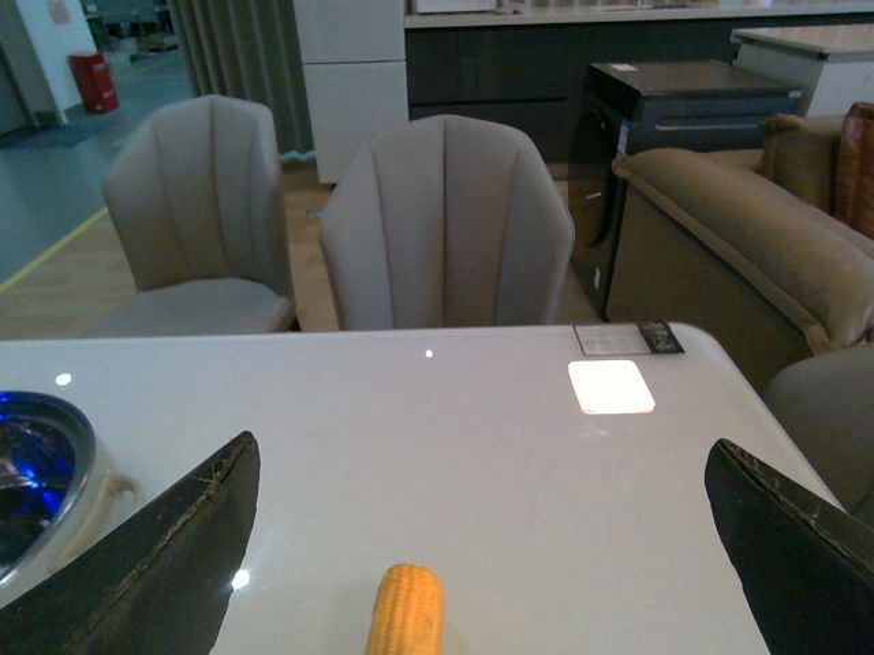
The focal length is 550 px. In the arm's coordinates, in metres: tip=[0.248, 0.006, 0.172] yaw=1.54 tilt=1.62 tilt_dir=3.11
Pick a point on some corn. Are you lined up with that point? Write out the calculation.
Corn: at (407, 609)
Where the gripper would land if it went straight down: below the image
Error right in the image ≈ -0.038 m
Error up in the image ≈ 0.163 m
Image right, in the arm's axes = (cos(yaw), sin(yaw)) = (cos(1.54), sin(1.54)) = (0.031, 1.000)
Image up, in the arm's axes = (-sin(yaw), cos(yaw)) = (-1.000, 0.031)
Move = error right × image right + error up × image up = -0.038 × (0.031, 1.000) + 0.163 × (-1.000, 0.031) = (-0.164, -0.033) m
Target = tip + move = (0.248, 0.006) + (-0.164, -0.033) = (0.084, -0.027) m
Distance to move = √((-0.164)² + (-0.033)²) = 0.167 m
Lined up (within 0.02 m)? 0.167 ≥ 0.02, so no
